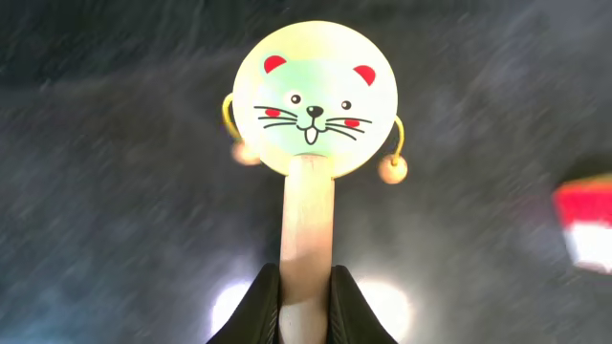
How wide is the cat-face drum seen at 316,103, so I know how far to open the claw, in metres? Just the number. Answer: 0.048
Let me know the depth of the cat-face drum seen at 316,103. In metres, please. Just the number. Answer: 0.089
